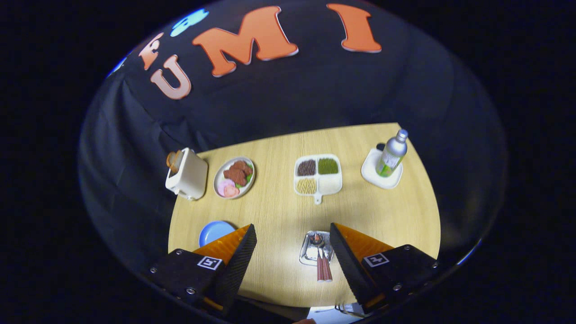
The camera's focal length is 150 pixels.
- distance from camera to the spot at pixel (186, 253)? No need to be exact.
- Roughly 6 centimeters.
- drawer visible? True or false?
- False.
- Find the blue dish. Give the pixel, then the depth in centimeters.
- (215, 231), 45 centimeters
